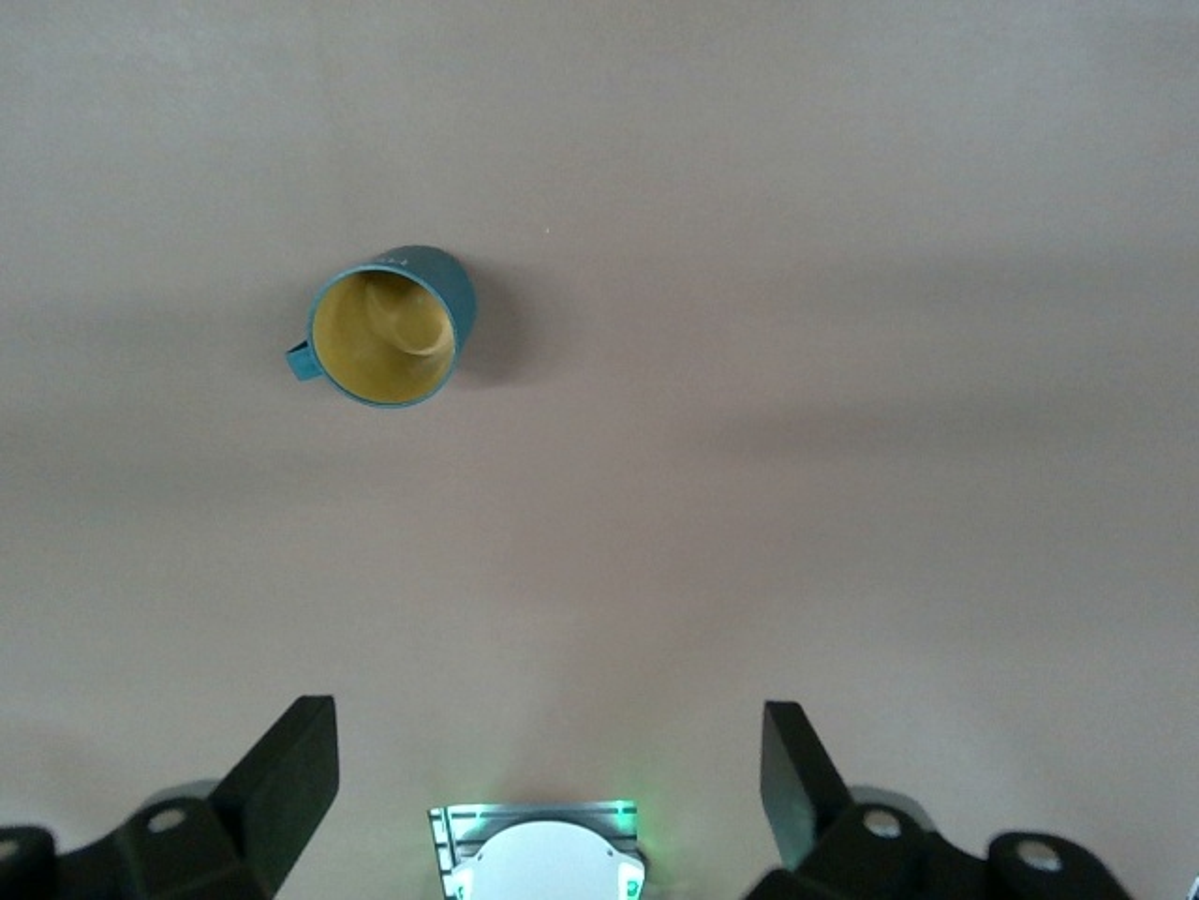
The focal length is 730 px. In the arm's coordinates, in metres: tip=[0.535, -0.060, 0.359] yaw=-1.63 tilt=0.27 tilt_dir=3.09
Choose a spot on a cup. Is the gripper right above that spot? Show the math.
Cup: pixel (394, 317)
Going straight down, the gripper lands at: (579, 340)
Error right in the picture ≈ -0.125 m
Error up in the picture ≈ 0.018 m
Picture right, in the arm's axes = (cos(yaw), sin(yaw)) = (cos(-1.63), sin(-1.63)) = (-0.059, -0.998)
Picture up, in the arm's axes = (-sin(yaw), cos(yaw)) = (0.998, -0.059)
Move = error right × picture right + error up × picture up = -0.125 × (-0.059, -0.998) + 0.018 × (0.998, -0.059) = (0.025, 0.124) m
New position = tip + move = (0.535, -0.060) + (0.025, 0.124) = (0.560, 0.064) m
Distance to move = √(0.025² + 0.124²) = 0.126 m
Lined up (within 0.02 m)? 0.126 ≥ 0.02, so no
